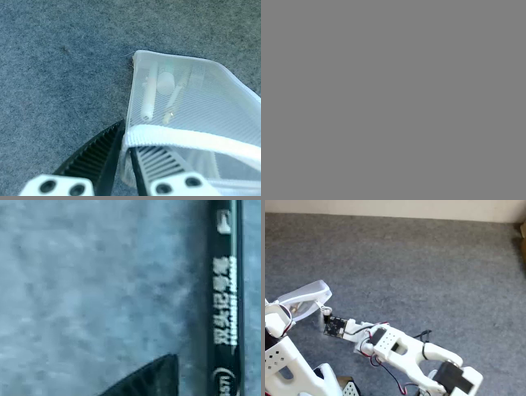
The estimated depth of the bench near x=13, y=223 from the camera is 13.0 centimeters.
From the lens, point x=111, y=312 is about 13.1 centimeters away.
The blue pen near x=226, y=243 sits 12.3 centimeters from the camera.
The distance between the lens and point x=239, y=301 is 12.4 centimeters.
